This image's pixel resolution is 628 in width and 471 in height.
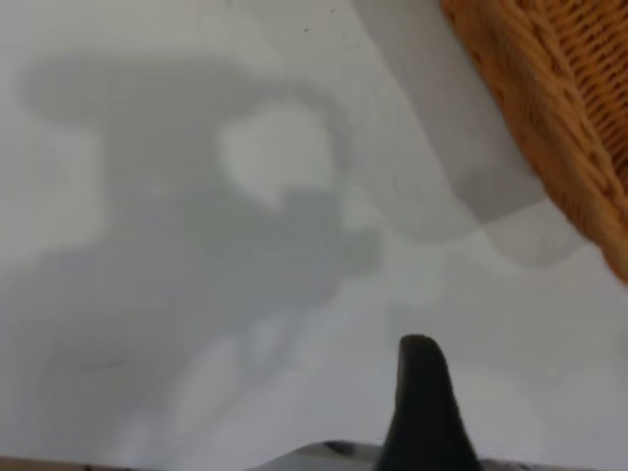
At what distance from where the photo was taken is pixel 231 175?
0.25 meters

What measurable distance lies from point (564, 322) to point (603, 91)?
0.374ft

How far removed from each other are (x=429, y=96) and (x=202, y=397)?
0.542 ft

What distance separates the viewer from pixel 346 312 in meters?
0.27

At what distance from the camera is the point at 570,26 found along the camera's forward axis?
278 millimetres

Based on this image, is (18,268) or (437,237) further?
(437,237)

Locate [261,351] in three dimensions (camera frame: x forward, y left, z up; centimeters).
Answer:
(26.0, 2.6, -4.7)

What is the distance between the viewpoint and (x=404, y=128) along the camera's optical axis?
26.9cm

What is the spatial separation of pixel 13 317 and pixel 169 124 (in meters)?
0.10

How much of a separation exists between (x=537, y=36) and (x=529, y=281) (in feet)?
0.44

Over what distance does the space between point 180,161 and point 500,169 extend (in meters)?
0.15

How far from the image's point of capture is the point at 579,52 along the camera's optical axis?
281mm

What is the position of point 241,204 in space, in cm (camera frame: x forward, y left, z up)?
(25.1, 3.3, 1.6)

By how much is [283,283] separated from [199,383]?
54mm

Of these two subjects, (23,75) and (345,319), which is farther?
(345,319)

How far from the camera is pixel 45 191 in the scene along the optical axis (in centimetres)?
22.9

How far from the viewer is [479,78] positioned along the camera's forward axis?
0.28 meters

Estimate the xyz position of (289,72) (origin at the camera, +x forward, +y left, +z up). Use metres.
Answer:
(0.252, 0.013, 0.071)

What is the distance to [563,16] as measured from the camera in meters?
0.28

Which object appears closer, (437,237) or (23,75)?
(23,75)

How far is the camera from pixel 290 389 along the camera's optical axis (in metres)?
0.27
